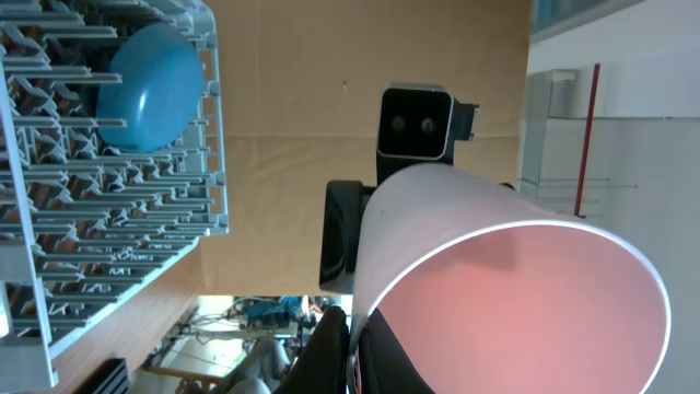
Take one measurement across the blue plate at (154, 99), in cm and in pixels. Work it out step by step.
True span ≈ 18.5 cm
Edge pixels: (126, 150), (177, 31)
Span in the image = √((177 - 126)² + (150 - 31)²) = 129 px
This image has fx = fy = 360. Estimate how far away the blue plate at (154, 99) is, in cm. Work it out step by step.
Distance = focal length × true span / span in the image = 360 × 18.5 / 129 = 51.6 cm
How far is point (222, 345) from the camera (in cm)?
270.4
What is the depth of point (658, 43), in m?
1.934
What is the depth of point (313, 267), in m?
0.893
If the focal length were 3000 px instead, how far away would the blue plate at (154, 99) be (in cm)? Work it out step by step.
Distance = focal length × true span / span in the image = 3000 × 18.5 / 129 = 430.2 cm
